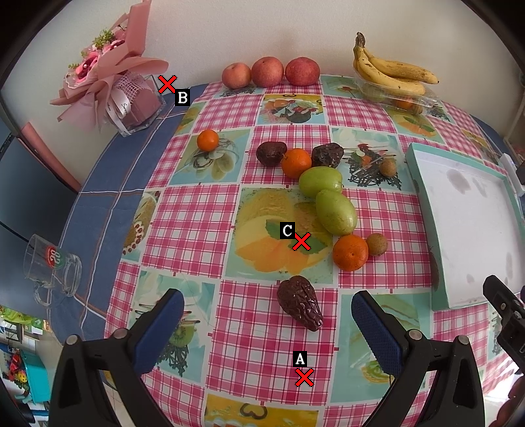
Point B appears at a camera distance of 441 millimetres.
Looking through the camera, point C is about 217 millimetres away.
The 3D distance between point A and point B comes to 739 millimetres.
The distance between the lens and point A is 154 millimetres.
